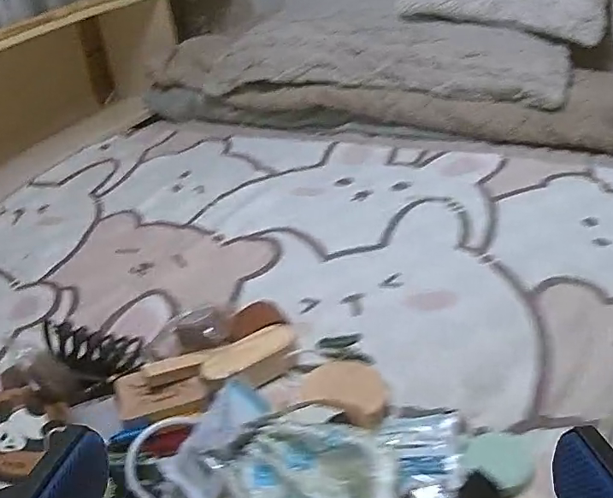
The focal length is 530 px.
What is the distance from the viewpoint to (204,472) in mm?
345

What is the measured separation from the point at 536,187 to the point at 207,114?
0.670 m

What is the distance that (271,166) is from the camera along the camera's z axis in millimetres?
841

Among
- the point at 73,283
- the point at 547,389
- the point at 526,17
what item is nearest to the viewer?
the point at 547,389

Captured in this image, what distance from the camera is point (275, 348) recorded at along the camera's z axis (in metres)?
0.439

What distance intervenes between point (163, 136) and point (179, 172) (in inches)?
7.29

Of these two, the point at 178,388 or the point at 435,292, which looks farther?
the point at 435,292

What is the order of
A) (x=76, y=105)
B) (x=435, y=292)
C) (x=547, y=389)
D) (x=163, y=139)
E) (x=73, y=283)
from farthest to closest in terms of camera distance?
1. (x=76, y=105)
2. (x=163, y=139)
3. (x=73, y=283)
4. (x=435, y=292)
5. (x=547, y=389)

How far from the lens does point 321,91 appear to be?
916 millimetres

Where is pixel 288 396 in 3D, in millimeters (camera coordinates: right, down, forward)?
(-15, 115, 402)

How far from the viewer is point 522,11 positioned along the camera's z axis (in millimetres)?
833

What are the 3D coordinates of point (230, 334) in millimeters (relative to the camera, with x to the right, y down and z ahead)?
(-69, 77, 472)

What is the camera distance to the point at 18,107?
107.8 cm

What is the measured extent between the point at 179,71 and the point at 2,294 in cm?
65.3

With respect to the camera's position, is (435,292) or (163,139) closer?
(435,292)

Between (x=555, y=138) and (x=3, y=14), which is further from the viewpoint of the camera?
(x=3, y=14)

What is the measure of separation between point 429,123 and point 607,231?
38.7 cm

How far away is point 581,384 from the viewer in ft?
1.204

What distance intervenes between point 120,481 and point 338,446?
0.559ft

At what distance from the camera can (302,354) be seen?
0.461 meters

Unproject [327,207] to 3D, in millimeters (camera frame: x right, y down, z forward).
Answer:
(27, -56, 701)

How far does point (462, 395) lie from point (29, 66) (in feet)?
3.892

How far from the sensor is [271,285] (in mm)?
567
